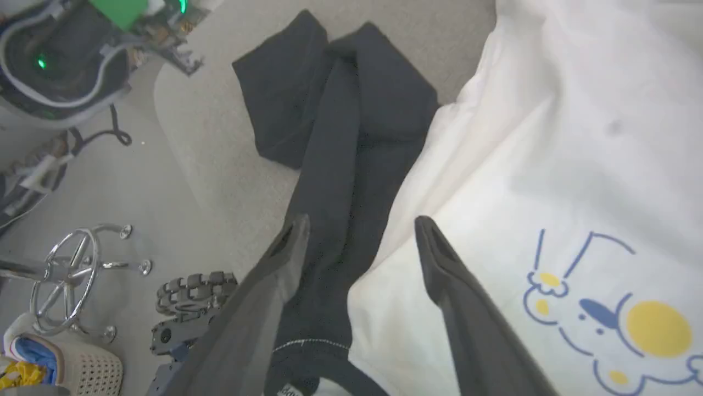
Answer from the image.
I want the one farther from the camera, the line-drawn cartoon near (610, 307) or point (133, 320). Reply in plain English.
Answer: Point (133, 320) is further.
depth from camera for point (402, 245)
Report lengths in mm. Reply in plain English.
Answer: Close to 157 mm.
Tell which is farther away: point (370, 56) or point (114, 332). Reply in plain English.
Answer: Point (114, 332) is further.
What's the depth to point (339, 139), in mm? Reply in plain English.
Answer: I'd estimate 197 mm.
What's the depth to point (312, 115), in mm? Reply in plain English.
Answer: The camera is 221 mm from point (312, 115).
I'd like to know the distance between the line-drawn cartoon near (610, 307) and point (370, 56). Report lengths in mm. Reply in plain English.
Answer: It comes to 202 mm.
